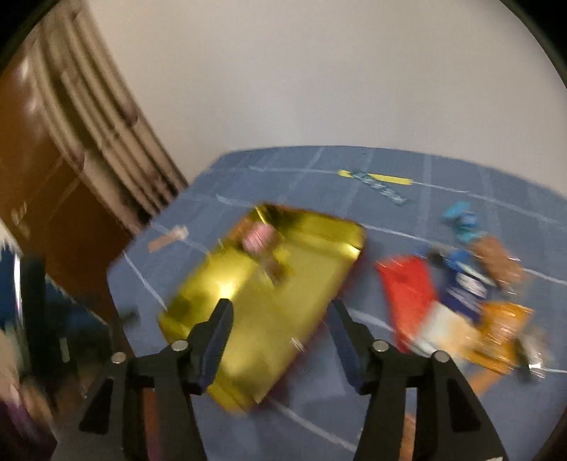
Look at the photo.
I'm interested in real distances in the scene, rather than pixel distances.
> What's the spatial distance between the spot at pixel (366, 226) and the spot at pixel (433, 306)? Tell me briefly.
It's about 15.0 centimeters.
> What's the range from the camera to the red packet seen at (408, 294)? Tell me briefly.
Looks like 19.0 centimeters.
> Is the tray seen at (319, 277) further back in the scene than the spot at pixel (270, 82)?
no
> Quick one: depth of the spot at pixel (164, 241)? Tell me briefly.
Maybe 46.0 centimeters.
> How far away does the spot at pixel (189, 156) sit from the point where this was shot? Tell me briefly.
The spot at pixel (189, 156) sits about 88.6 centimeters away.
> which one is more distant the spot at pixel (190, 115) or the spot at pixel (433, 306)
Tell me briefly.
The spot at pixel (190, 115) is deeper.
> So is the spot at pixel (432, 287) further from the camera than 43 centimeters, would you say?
no
